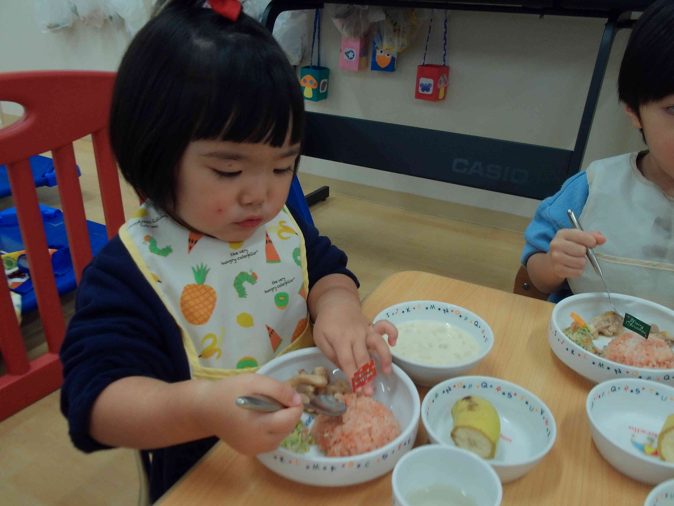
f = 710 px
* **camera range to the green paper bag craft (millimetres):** 2159
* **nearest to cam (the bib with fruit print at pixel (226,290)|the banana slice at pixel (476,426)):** banana slice
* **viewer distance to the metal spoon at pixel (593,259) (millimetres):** 833
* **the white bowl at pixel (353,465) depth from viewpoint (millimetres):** 534
